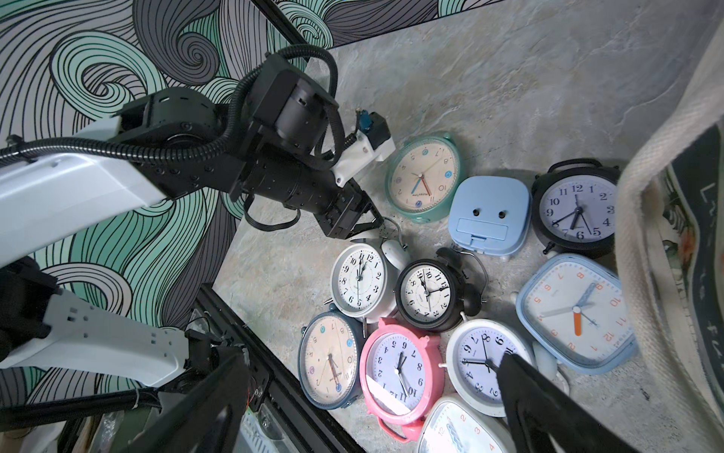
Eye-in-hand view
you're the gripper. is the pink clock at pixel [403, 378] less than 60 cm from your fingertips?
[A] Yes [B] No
[A]

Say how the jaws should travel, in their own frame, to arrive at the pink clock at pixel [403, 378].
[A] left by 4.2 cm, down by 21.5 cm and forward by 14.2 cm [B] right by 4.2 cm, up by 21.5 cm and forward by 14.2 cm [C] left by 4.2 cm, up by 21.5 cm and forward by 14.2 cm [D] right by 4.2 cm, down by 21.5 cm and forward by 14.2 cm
[D]

